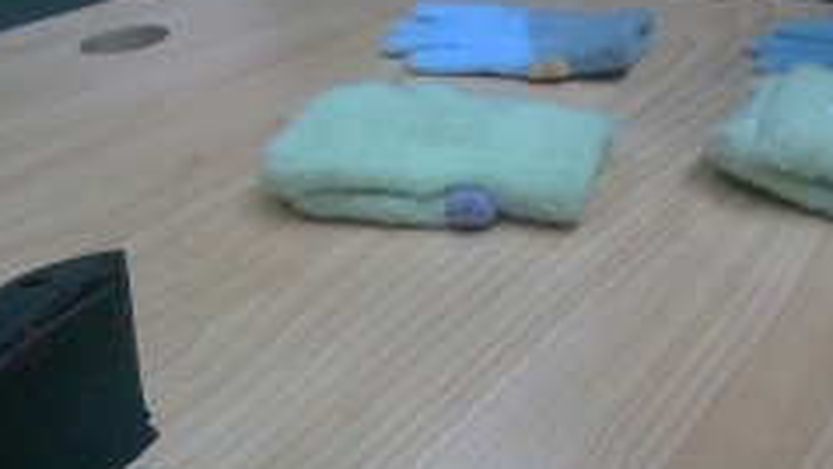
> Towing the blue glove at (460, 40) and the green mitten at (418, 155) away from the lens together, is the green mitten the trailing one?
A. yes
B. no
A. yes
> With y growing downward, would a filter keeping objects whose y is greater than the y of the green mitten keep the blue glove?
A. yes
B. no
B. no
